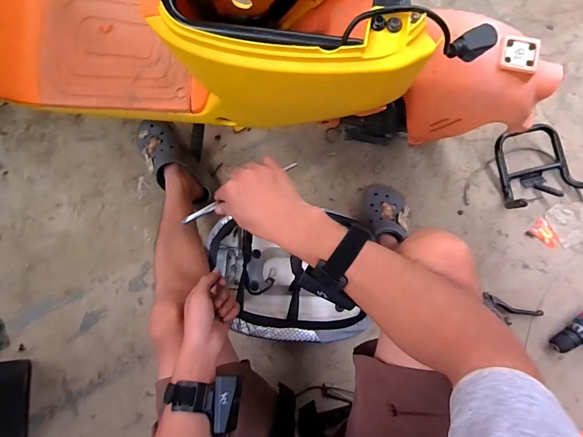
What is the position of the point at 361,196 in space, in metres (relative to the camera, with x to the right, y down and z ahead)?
(0.180, -0.057, 0.846)

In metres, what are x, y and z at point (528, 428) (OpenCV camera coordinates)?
(0.160, 0.142, 0.223)

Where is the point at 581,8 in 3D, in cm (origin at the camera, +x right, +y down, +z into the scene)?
(84.7, -61.4, 96.8)

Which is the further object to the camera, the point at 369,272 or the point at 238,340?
the point at 238,340

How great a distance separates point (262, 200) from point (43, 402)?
72.3 centimetres

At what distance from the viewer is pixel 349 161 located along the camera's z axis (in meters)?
0.872

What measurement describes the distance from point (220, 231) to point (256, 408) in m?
0.322

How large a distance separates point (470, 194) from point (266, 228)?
678mm

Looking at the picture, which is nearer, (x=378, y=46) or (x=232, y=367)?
(x=378, y=46)

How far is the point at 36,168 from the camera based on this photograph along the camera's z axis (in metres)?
0.763

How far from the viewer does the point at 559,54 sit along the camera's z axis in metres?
0.910

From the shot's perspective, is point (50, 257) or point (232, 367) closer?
point (232, 367)

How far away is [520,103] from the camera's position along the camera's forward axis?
1.873ft

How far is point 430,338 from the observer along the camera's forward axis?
0.293 metres

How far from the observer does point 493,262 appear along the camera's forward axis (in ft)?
2.574

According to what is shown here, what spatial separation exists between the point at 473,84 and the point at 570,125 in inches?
21.68

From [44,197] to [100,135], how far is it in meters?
0.201

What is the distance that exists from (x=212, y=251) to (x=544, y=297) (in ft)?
2.493

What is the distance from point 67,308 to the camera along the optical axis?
70.0 centimetres

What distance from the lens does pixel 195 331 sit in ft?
1.489

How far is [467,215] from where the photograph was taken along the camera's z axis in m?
0.820

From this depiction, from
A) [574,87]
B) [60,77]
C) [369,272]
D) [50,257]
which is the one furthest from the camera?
[574,87]

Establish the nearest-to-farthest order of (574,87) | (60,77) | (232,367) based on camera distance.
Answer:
(232,367), (60,77), (574,87)
